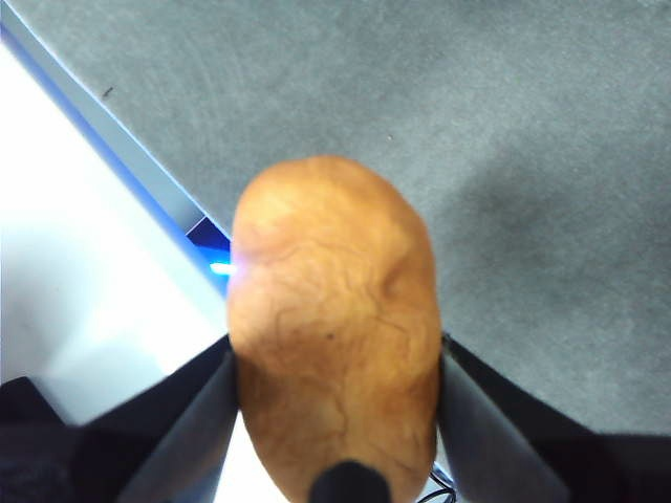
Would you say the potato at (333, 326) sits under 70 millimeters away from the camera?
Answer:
No.
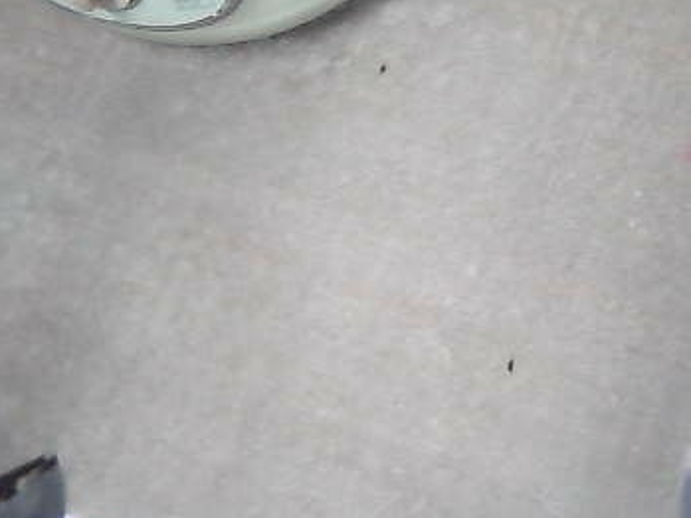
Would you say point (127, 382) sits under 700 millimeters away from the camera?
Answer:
Yes.
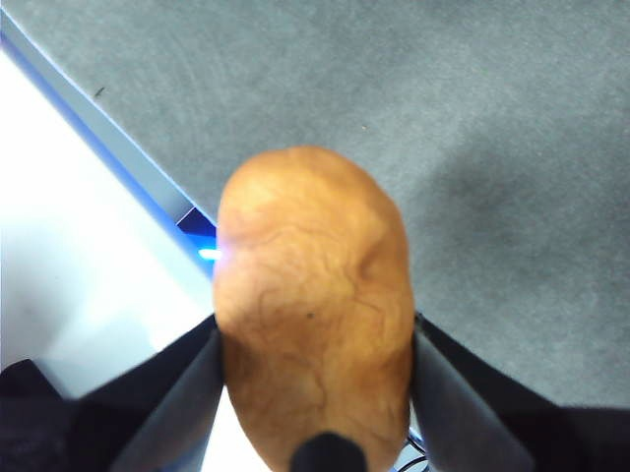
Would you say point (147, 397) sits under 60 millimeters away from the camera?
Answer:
No.
